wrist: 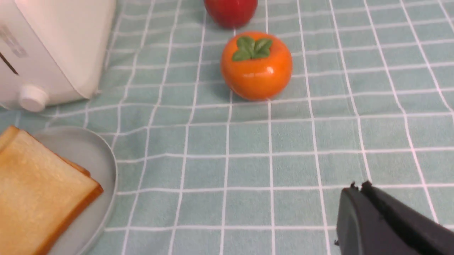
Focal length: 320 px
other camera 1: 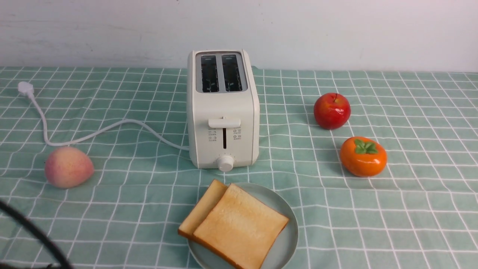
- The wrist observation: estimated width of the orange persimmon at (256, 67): 3.3 in
